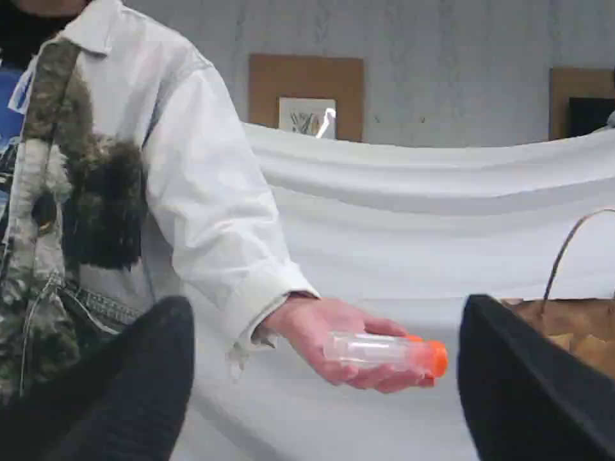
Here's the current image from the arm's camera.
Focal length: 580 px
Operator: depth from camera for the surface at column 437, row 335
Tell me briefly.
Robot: 1.30 metres.
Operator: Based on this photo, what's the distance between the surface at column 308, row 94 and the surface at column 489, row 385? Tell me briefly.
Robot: Somewhere around 3.60 metres.
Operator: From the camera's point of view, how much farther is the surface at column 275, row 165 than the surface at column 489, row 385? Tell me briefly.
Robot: Something like 1.16 metres.
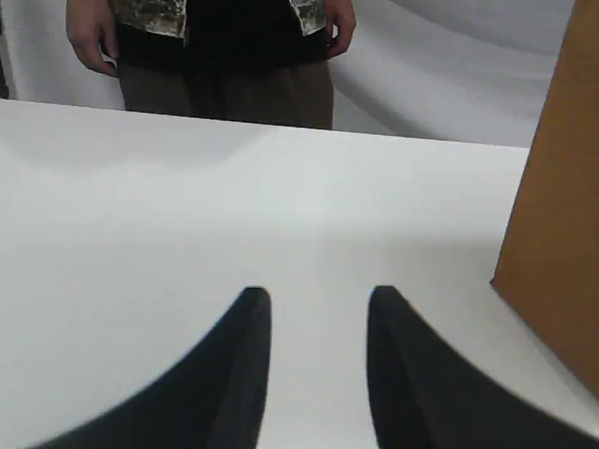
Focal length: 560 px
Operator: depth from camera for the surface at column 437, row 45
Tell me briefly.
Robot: 1.25 metres.
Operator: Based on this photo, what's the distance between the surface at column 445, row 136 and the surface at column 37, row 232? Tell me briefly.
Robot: Somewhere around 1.06 metres.
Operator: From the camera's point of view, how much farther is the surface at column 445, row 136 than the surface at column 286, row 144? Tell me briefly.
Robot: Something like 0.69 metres.
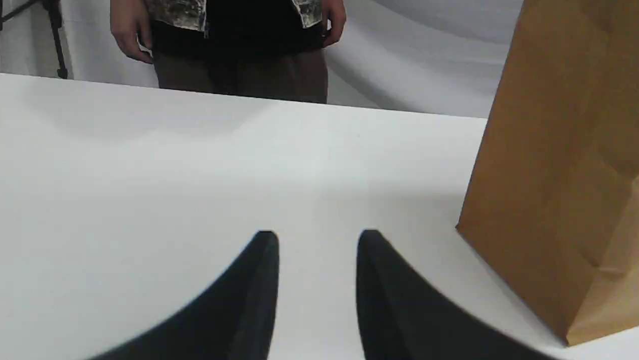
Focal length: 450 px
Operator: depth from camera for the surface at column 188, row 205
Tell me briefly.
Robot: 0.45 metres.
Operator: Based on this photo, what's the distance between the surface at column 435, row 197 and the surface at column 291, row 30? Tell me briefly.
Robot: Somewhere around 0.47 metres.
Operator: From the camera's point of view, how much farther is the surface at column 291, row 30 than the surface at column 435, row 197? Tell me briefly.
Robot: Something like 0.33 metres.
